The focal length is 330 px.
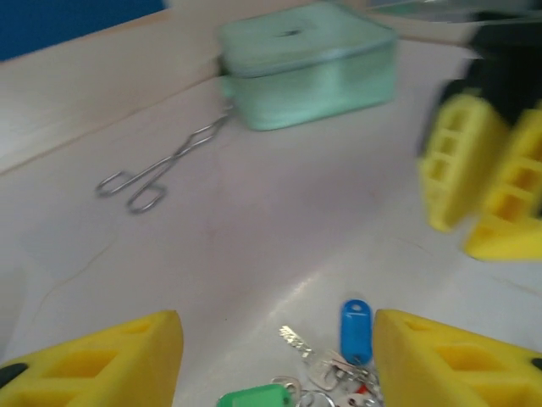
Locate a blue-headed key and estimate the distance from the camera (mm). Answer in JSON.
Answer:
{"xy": [356, 329], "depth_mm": 229}

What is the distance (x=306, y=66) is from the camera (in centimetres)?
40.5

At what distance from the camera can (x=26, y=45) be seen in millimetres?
475

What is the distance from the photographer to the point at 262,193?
362mm

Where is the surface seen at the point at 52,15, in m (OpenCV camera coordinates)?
(-0.319, -0.273, 0.480)

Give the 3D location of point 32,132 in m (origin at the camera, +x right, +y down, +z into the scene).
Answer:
(-0.378, -0.111, 0.522)

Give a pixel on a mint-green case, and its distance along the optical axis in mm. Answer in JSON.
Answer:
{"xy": [309, 64], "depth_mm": 404}

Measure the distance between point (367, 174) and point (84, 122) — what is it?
0.484 metres

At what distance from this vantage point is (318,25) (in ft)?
1.602

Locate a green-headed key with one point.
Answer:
(254, 396)

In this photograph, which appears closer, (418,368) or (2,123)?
(418,368)

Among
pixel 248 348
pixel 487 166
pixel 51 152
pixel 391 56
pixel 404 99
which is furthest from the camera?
pixel 51 152

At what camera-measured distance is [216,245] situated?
31.5 cm

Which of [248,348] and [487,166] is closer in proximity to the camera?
[487,166]

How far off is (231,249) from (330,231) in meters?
0.093

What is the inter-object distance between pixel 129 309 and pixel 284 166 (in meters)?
0.221

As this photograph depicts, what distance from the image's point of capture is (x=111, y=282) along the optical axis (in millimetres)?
300

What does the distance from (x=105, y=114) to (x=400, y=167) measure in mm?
501

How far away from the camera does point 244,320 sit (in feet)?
0.828

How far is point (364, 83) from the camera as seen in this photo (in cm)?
43.6
